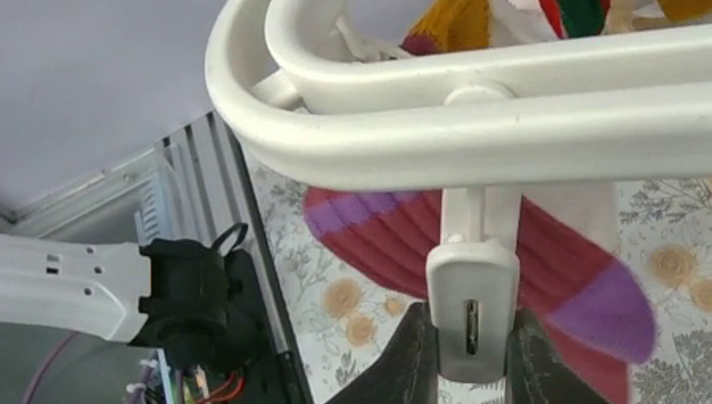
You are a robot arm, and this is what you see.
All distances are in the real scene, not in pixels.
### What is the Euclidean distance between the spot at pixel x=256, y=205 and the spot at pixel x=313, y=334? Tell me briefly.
Approximately 7 in.

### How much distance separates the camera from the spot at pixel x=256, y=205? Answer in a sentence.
It's roughly 30 in from the lens.

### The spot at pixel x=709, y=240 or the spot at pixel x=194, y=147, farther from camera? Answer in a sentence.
That would be the spot at pixel x=194, y=147.

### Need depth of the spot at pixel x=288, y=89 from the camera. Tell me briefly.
5 in from the camera.

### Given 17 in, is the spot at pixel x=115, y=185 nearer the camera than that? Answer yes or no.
no

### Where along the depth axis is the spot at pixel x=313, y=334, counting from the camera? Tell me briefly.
Somewhere near 26 in.

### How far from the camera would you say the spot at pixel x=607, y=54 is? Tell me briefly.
4 in from the camera.

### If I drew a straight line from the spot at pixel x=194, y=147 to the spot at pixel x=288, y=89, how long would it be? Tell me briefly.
Straight line: 29 in.

